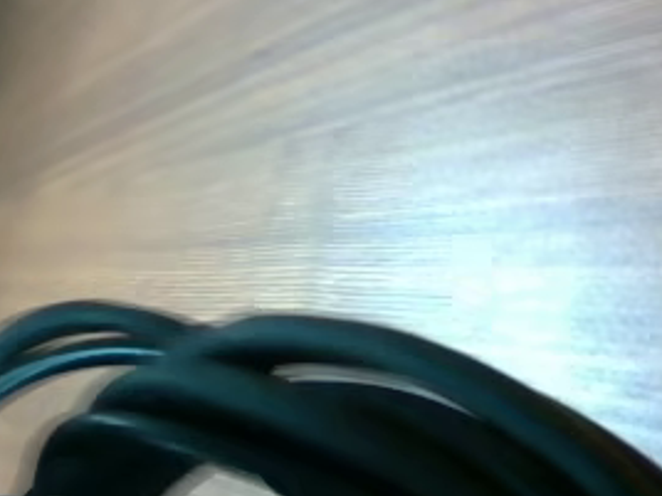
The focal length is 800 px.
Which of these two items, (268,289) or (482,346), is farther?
(268,289)

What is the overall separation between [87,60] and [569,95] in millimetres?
447

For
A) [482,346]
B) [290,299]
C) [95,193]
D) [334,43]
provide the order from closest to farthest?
[482,346]
[290,299]
[334,43]
[95,193]

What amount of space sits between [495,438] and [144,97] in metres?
0.468

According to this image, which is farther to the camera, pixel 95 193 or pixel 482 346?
pixel 95 193

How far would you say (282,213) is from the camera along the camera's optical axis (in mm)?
367

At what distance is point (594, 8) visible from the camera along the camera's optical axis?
27.5cm

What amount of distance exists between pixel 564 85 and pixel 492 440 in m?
0.209

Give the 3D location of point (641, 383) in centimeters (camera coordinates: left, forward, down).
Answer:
(-8.2, 22.1, 3.7)

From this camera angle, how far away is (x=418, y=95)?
32.4cm

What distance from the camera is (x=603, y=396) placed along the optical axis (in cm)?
22.7

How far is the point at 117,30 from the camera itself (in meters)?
0.590

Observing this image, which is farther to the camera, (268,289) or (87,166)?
(87,166)

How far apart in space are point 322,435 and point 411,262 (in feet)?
0.710

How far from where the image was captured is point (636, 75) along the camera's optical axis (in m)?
0.256

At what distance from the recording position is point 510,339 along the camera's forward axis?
0.839 ft

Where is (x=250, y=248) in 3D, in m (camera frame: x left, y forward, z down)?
(0.039, 0.377, 0.001)

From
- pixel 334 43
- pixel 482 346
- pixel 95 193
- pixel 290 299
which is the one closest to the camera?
pixel 482 346

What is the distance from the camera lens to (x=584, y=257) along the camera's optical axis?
0.810 feet

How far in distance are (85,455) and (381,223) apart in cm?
23.6

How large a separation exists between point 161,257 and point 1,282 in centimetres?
25.2

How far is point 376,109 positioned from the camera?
340 millimetres

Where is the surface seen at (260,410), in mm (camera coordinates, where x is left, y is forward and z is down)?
(8, 84, 17)
